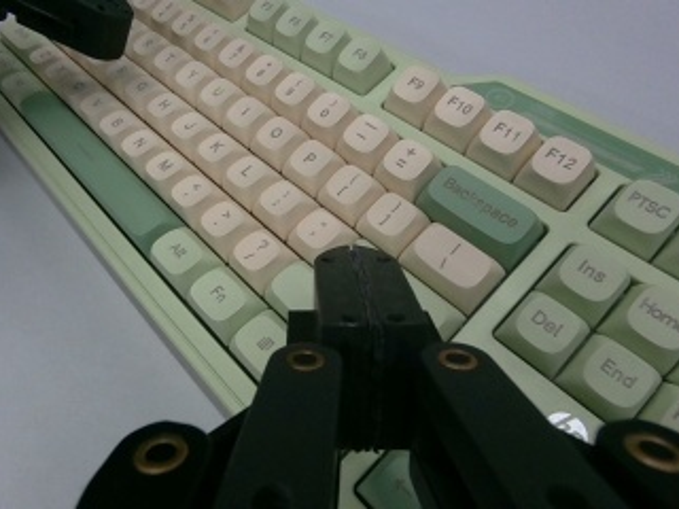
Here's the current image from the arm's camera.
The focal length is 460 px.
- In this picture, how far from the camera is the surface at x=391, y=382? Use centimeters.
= 7.7
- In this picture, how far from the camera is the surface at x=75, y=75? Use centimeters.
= 21.0
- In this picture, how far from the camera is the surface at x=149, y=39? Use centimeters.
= 21.5
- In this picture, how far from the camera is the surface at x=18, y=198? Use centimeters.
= 21.0
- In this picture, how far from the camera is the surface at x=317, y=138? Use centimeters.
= 17.4
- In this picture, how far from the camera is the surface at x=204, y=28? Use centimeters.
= 21.0
